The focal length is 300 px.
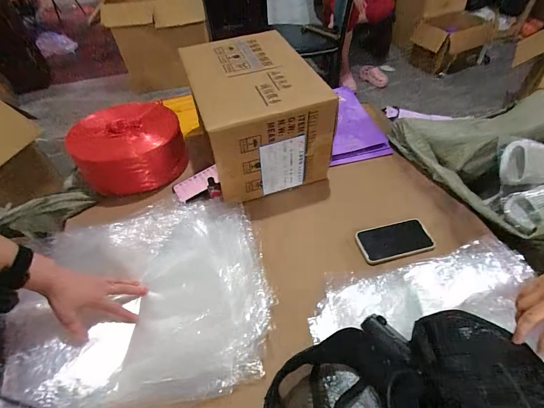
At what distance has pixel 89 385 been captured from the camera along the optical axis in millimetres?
500

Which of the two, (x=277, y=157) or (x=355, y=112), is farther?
(x=355, y=112)

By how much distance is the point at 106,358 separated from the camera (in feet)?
1.75

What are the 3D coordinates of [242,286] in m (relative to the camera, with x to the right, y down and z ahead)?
(-0.056, 0.159, 0.581)

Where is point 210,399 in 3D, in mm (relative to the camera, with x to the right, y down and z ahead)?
(-101, 324, 501)

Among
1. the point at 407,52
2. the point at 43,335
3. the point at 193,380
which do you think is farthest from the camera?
the point at 407,52

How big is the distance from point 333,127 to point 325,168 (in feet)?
0.45

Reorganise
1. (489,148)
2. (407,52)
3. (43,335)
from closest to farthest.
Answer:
1. (43,335)
2. (489,148)
3. (407,52)

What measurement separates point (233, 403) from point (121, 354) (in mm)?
218

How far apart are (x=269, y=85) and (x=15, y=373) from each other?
2.289 feet

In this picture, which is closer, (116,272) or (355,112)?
(116,272)

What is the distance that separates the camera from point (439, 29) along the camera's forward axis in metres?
2.11

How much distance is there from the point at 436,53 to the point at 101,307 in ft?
8.41

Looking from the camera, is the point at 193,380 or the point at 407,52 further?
the point at 407,52

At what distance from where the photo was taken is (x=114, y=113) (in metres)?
0.82

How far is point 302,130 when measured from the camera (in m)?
0.65

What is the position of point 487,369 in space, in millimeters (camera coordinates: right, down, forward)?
(305, 235, 429)

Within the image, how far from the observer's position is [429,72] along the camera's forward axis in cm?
233.7

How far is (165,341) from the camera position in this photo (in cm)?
53.6

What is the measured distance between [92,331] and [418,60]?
8.463 feet

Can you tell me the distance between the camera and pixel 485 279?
57.8 cm

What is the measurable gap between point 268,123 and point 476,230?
0.54 metres

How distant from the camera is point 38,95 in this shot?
6.757 feet
